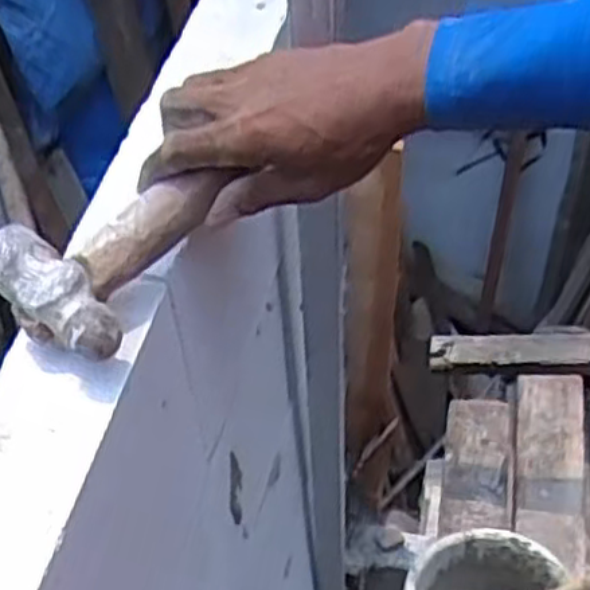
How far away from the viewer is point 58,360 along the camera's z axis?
0.515 meters

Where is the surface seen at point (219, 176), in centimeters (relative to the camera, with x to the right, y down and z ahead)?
(-4.2, -6.3, 52.9)

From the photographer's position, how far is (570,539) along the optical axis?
1.586 metres

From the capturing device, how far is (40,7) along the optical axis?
2.413m

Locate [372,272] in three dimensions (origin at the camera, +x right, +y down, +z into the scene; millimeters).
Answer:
(109, -28, 1328)

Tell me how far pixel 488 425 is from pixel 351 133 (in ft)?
4.531

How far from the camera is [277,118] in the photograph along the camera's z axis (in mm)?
510

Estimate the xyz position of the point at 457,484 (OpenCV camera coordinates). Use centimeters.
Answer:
(29.5, 34.6, 167.1)

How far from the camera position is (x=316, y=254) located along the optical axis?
0.863m

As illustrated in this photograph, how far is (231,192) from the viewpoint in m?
0.538

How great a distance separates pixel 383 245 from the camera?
128.7 centimetres

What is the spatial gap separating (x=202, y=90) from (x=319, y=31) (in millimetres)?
179

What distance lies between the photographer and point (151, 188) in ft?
1.777

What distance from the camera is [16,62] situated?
251.0cm
